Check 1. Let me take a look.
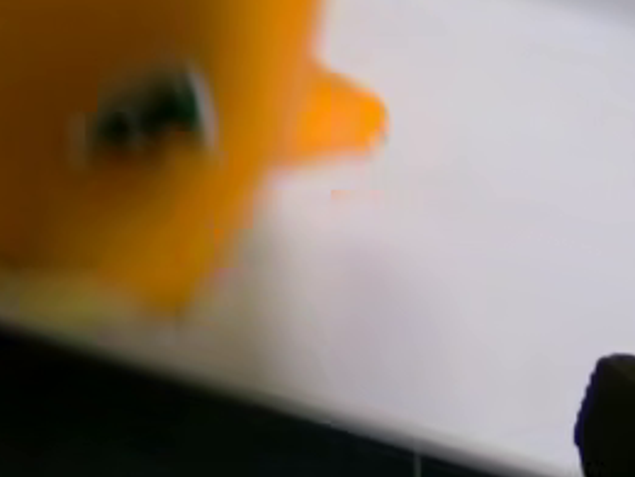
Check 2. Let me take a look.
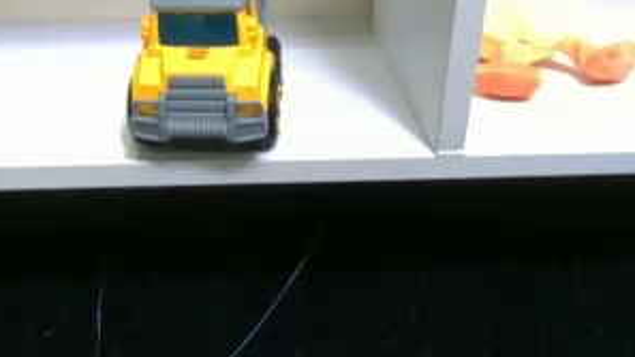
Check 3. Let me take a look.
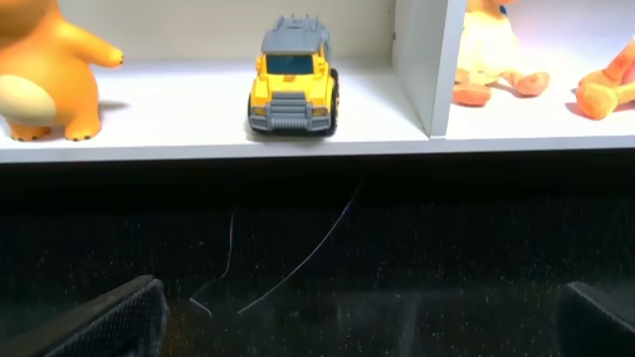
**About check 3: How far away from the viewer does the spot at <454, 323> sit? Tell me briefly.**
27.5 centimeters or so.

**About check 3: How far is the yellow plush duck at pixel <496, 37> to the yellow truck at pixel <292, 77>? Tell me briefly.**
18.4 centimeters or so.

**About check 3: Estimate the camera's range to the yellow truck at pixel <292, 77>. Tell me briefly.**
Maybe 28.0 centimeters.

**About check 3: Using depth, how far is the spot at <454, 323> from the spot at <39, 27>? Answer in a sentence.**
That's roughly 33.7 centimeters.

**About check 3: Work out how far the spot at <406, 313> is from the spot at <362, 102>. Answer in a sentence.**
I'd say 17.6 centimeters.

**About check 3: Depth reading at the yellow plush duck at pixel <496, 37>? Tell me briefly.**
33.7 centimeters or so.

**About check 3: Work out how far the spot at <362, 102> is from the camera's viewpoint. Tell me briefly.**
Around 35.2 centimeters.

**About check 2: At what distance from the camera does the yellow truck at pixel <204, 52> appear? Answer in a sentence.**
The depth is 28.0 centimeters.

